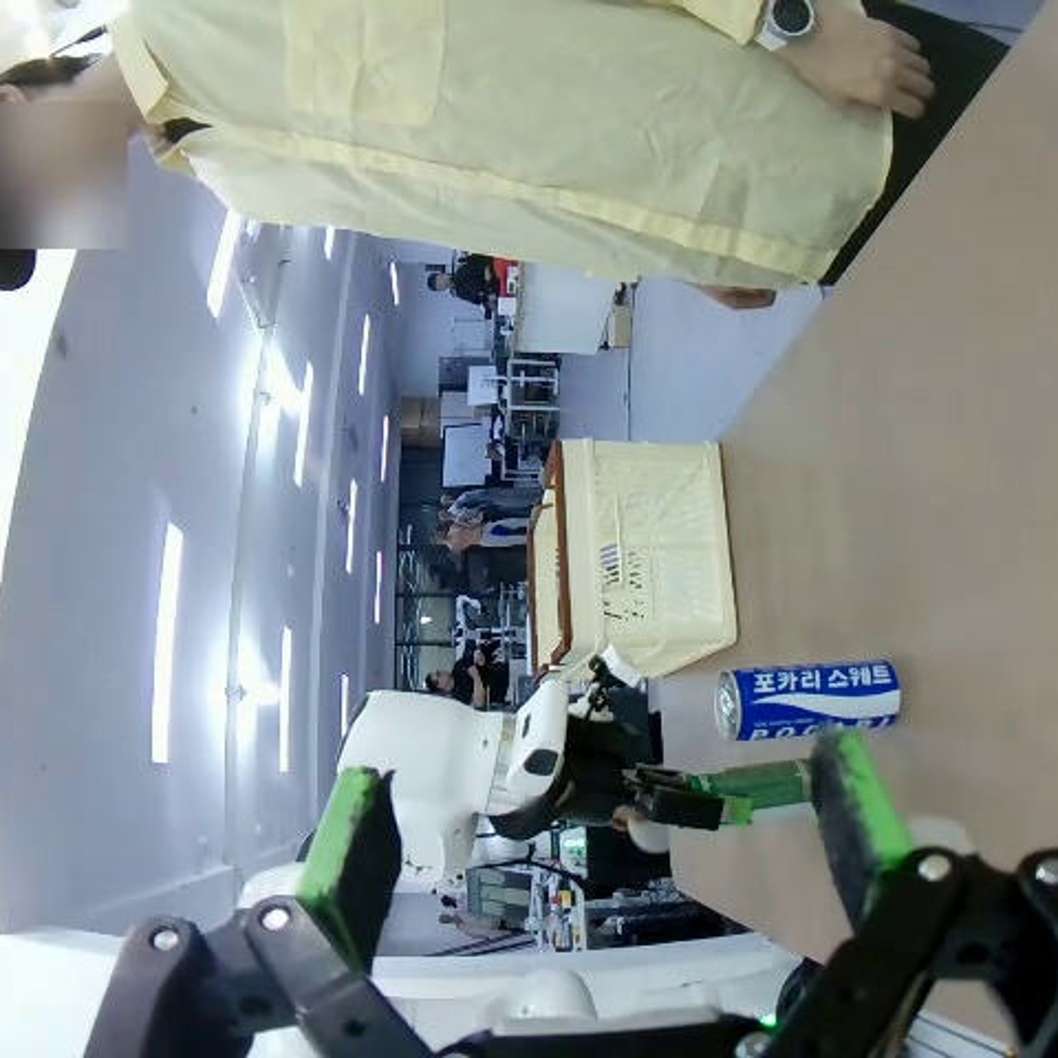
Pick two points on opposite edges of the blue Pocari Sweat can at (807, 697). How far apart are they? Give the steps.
Physical size ≈ 4.4 cm
Edges: (805, 666), (810, 732)
Size in pixels = sqrt((810 - 805)^2 + (732 - 666)^2) = 66 px
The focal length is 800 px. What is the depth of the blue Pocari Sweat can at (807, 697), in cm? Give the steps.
Depth = focal length * physical size / size in pixels = 800 * 4.4 / 66 = 53.3 cm
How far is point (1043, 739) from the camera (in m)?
0.370
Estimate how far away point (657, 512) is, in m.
0.845
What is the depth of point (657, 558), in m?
0.828
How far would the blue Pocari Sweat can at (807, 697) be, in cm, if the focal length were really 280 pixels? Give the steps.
Depth = focal length * physical size / size in pixels = 280 * 4.4 / 66 = 18.7 cm
